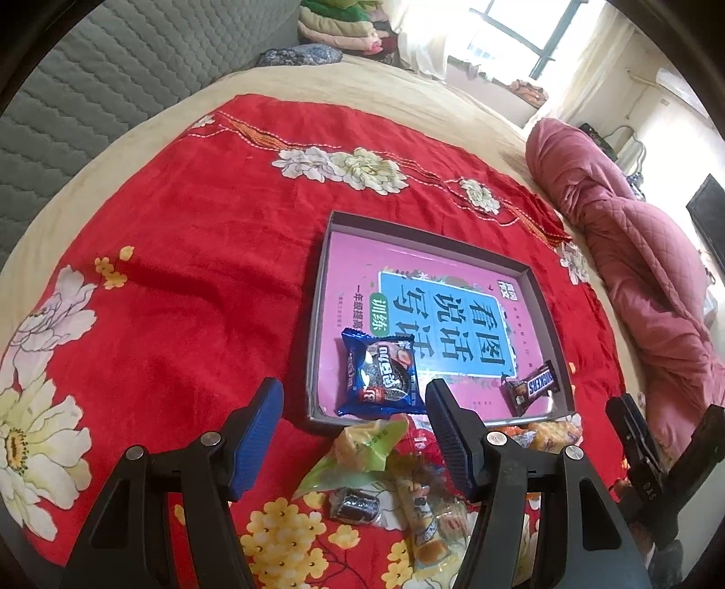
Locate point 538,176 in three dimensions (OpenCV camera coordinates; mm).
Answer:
(564, -416, 660)

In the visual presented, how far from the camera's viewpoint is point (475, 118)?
893 mm

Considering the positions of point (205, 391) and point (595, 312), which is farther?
point (595, 312)

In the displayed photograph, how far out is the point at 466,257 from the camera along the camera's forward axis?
35.2 cm

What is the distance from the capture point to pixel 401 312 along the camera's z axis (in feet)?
0.94

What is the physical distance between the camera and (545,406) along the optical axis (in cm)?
26.4

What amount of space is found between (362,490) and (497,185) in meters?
0.61

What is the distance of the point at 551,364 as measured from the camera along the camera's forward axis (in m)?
0.28

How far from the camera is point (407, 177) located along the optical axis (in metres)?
0.42

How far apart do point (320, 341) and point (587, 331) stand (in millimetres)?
467

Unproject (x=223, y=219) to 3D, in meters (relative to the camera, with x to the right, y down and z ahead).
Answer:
(-0.147, -0.101, 0.273)

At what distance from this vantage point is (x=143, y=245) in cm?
20.9

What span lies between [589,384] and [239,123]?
744mm

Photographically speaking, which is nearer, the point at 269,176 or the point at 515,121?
the point at 269,176

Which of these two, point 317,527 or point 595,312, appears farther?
point 595,312

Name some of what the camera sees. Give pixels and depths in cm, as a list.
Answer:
- blue packet [381,381]: 21.4 cm
- green packet [358,449]: 14.9 cm

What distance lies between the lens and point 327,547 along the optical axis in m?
0.15

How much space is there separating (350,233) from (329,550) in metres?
0.32
